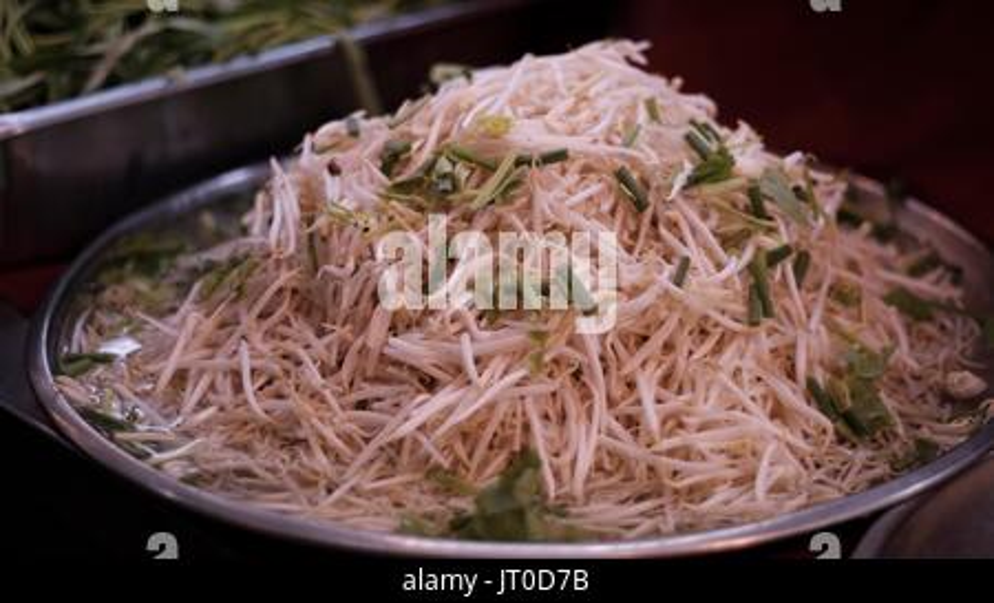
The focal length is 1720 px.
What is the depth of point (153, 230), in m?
0.972
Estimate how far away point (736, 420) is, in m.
0.767
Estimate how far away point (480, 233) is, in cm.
78.7
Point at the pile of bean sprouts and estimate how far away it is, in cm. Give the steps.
Location: (476, 374)
Opposite edges: (71, 341), (966, 321)
Apparent size = sqrt((966 - 71)^2 + (341 - 321)^2) = 895 px
Real size ≈ 41.0 cm
Depth = focal length * real size / apparent size = 1720 * 41.0 / 895 = 78.8 cm
